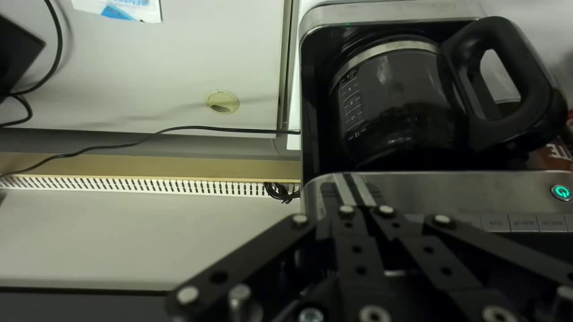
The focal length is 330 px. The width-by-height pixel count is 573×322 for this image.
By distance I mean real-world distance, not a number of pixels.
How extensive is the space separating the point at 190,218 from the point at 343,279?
25.42 inches

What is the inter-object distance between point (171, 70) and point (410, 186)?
0.536 meters

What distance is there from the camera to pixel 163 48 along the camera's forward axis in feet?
1.904

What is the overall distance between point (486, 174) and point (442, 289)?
16.8 cm

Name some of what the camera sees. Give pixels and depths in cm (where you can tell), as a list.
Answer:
- power button [561,192]
- keys [495,223]: 19.7 cm

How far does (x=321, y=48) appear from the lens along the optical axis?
35.9cm

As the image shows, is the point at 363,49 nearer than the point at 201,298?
No

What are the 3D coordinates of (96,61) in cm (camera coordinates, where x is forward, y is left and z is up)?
(60.8, 35.3, 18.6)

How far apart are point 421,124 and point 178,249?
53.3 cm

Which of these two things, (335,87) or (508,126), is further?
(335,87)

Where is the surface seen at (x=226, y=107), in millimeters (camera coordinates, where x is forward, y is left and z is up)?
(693, 129, 116)

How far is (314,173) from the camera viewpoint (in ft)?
1.002

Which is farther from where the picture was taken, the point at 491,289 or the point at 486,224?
the point at 486,224

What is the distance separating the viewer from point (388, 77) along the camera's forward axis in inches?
12.22

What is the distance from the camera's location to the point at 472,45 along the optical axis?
1.003 ft

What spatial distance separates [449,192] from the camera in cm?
21.2

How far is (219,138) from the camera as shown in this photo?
0.773 m

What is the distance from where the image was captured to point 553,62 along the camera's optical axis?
422 millimetres
